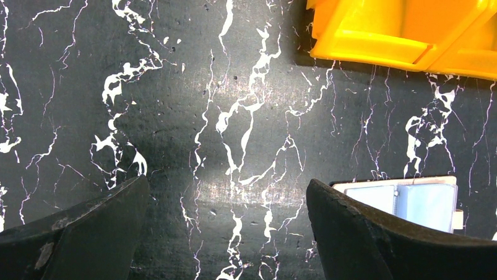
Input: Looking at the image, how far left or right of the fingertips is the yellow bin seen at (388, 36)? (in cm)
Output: right by 14.3 cm
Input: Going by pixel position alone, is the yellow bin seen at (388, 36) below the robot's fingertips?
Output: no
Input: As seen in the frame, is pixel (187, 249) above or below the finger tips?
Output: below
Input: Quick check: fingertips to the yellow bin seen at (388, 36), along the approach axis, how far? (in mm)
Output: approx. 146 mm
